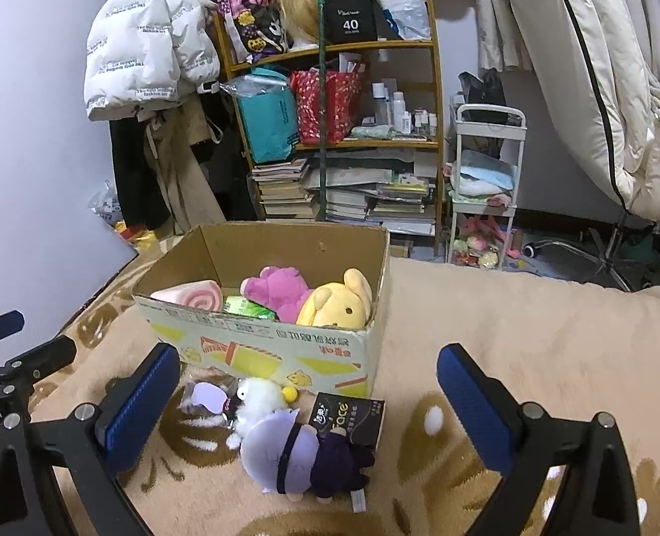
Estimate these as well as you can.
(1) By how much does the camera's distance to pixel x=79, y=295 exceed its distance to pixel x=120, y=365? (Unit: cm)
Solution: 65.8
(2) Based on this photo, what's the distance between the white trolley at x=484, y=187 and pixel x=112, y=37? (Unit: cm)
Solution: 114.1
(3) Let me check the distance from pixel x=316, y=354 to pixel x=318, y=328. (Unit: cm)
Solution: 3.3
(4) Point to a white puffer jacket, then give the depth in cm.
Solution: x=142, y=28, 53.2 cm
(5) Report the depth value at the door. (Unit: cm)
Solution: not found
